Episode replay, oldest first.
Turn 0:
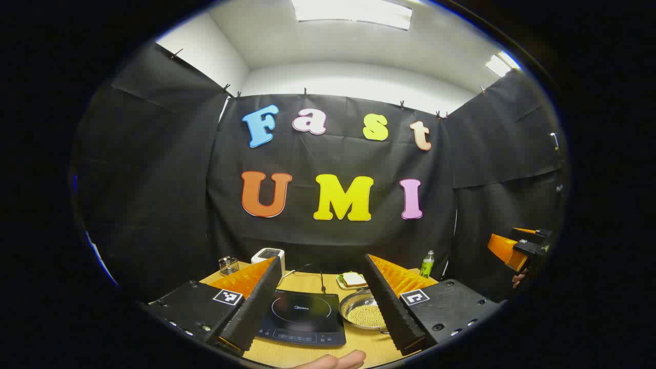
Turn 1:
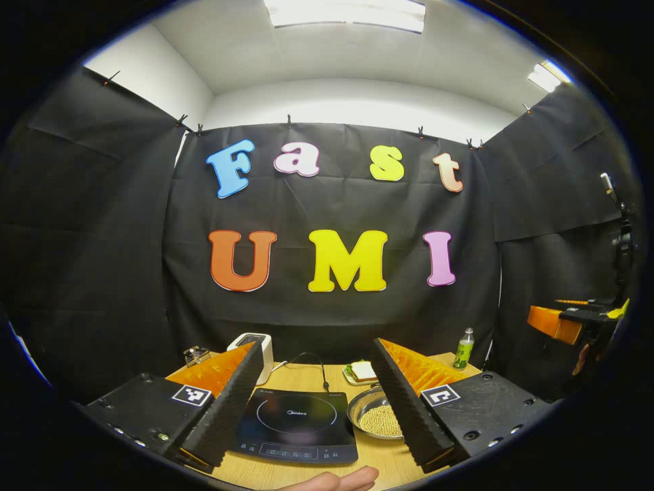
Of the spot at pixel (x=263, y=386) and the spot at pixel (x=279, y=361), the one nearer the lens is the spot at pixel (x=263, y=386).
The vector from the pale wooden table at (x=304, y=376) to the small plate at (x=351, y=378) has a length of 167 mm.
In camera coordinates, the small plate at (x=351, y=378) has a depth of 621 mm.
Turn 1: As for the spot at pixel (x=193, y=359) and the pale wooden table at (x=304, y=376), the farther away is the pale wooden table at (x=304, y=376).
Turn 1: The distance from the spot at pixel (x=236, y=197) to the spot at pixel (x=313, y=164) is 415 mm.
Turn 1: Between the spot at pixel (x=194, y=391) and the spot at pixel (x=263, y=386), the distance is 668 mm.
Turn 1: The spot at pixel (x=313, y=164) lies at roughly 999 mm from the camera.
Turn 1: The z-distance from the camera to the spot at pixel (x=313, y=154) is 1009 mm.
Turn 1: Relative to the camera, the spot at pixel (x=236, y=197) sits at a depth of 946 mm.
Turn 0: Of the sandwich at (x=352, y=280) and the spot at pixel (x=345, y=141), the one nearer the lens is the sandwich at (x=352, y=280).
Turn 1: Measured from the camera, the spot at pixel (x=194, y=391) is 63 mm away.
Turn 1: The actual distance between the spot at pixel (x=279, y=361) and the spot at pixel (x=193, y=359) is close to 397 mm.
